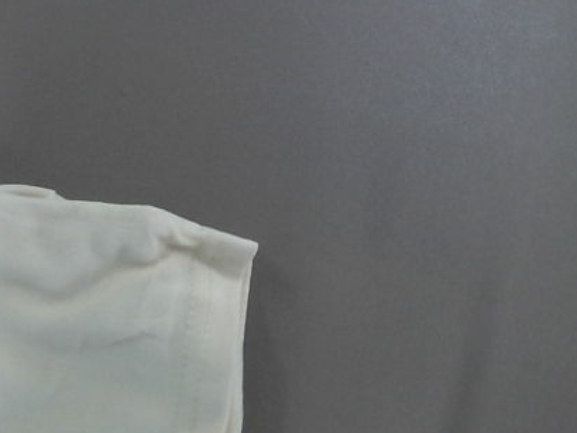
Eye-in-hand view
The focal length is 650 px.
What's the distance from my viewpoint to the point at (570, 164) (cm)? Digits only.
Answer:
26.3
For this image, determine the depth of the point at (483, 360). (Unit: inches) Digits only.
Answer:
10.0
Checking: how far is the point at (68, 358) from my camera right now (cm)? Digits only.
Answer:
22.6
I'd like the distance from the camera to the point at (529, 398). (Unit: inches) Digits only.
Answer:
10.0
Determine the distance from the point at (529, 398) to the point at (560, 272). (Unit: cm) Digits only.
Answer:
4.9
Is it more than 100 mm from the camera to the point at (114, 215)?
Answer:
Yes.
